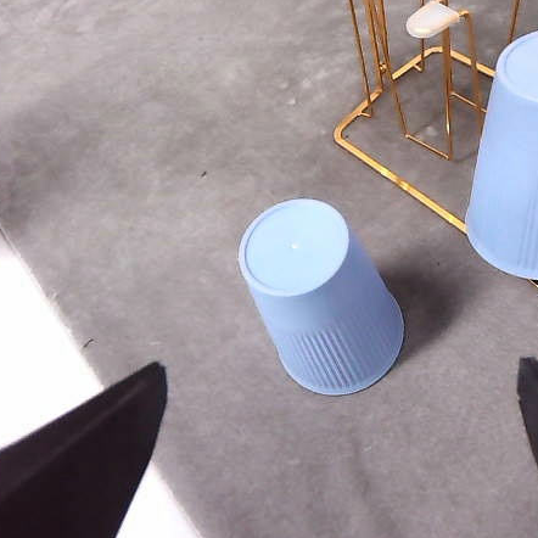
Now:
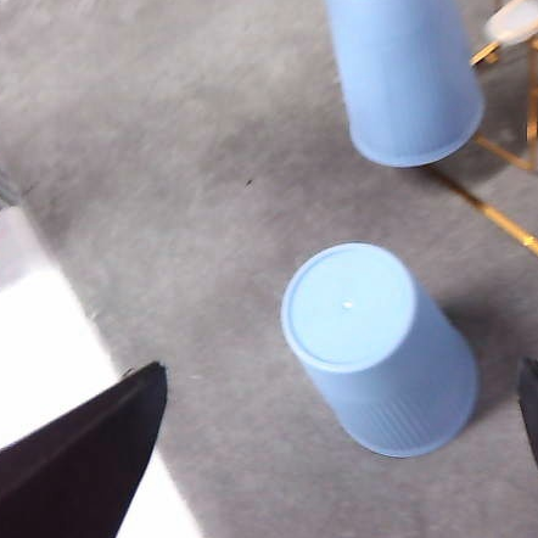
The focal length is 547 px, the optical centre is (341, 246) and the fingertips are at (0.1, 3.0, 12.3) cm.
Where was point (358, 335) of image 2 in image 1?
[303, 267]
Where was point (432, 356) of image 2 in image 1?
[365, 295]
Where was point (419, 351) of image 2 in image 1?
[353, 286]
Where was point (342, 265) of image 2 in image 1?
[291, 216]
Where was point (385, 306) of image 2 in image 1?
[325, 244]
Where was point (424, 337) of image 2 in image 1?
[357, 275]
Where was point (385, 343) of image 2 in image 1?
[324, 274]
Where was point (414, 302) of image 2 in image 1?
[348, 240]
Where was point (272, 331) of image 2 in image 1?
[225, 301]
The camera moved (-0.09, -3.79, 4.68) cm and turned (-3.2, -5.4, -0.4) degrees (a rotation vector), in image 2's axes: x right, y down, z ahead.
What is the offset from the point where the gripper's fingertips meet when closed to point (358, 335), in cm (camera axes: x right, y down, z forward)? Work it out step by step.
Same point in image 1: (303, 267)
Lens distortion: small
With the camera's turn undone = (303, 267) rotated by (3.2, 5.4, 0.4) degrees = (355, 236)
Shift in y = 236 - 335 = -99 px
Pixels from centre = 236 - 246 = -10 px
Depth = (focal length * move down - pixels from centre * move ahead) / shift = (547 * (-3.79) - (-10) * 4.68) / (-99) = (-2073.13 - (-46.8)) / (-99) = -2026.33 / (-99) = 20.5 cm
Right of the camera = (x - centre x) * depth / focal length = (358 - 341) * 20.5 / 547 = 0.6 cm
Down from the camera = (y - centre y) * depth / focal length = (335 - 246) * 20.5 / 547 = 3.3 cm
From the fingertips = (right, down, depth) - fingertips = (0.6, 3.3, 20.5) - (0.1, 3.0, 12.3) = (0.5, 0.3, 8.2) cm
Would closing now pinch that exact spot? no
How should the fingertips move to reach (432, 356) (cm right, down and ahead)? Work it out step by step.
Same point in image 1: (365, 295)
Lens distortion: small
With the camera's turn undone = (365, 295) rotated by (3.2, 5.4, 0.4) degrees = (417, 265)
Shift in y = 265 - 356 = -91 px
Pixels from centre = 265 - 246 = 19 px
Depth = (focal length * move down - pixels from centre * move ahead) / shift = (547 * (-3.79) - 19 * 4.68) / (-91) = (-2073.13 - 88.92) / (-91) = -2162.05 / (-91) = 23.8 cm
Right of the camera = (x - centre x) * depth / focal length = (432 - 341) * 23.8 / 547 = 4.0 cm
Down from the camera = (y - centre y) * depth / focal length = (356 - 246) * 23.8 / 547 = 4.8 cm
From the fingertips = (right, down, depth) - fingertips = (4.0, 4.8, 23.8) - (0.1, 3.0, 12.3) = (3.9, 1.8, 11.5) cm
Would closing now pinch that exact spot? no
